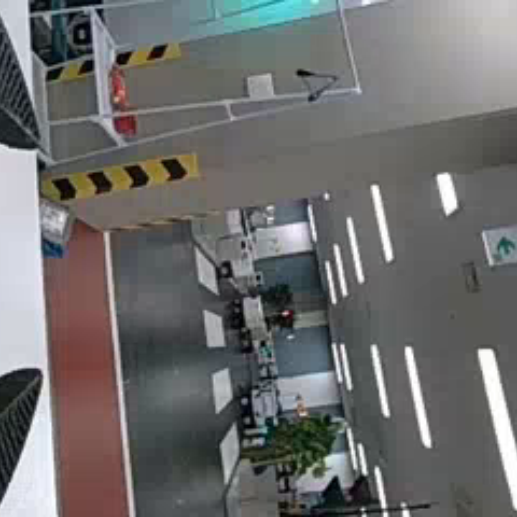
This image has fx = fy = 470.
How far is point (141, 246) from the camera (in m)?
4.204
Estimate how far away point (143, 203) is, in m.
2.638
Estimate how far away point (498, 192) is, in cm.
319.3
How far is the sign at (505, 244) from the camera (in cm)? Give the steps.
Physical span ≈ 24.0 cm
Endpoints: (502, 226), (510, 264)
Span in the image = √((510 − 502)² + (264 − 226)²) = 39 px
Distance from the camera = focal length × physical span / span in the image = 470 × 24.0 / 39 = 289.2 cm
